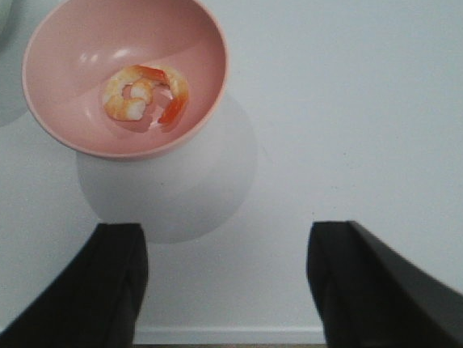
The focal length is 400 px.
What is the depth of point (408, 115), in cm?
32.2
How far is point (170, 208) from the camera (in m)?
0.293
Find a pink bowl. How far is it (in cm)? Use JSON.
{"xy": [115, 24], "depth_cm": 30.3}
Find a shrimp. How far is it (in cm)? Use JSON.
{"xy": [128, 93], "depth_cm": 30.5}
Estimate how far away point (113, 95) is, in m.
0.303
